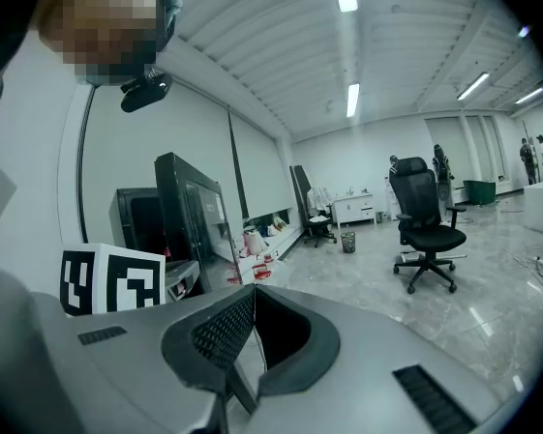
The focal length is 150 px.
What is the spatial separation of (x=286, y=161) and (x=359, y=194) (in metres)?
2.105

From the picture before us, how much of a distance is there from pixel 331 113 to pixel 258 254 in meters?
3.876

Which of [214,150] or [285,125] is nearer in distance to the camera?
[214,150]

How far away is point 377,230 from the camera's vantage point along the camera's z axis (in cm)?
293.9

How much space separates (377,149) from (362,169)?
2.410 ft

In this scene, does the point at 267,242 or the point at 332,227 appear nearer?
the point at 267,242

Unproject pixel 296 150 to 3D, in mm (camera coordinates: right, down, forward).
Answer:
(824, -2117, 4401)

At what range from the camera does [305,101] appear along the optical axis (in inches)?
103.43

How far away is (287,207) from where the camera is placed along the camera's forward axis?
3728 millimetres

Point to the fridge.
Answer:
(189, 217)

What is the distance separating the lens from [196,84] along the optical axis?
1.335m

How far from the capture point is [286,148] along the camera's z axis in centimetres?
380.6

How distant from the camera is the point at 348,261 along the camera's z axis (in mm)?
1942

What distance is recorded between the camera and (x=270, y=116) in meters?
2.894

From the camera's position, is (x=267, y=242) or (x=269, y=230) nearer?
(x=267, y=242)

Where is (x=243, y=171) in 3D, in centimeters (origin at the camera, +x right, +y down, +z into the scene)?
(-43.4, -71.7, 220.2)

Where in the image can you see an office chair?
(426, 227)

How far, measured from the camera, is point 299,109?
2940 millimetres

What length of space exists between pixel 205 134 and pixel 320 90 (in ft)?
8.063
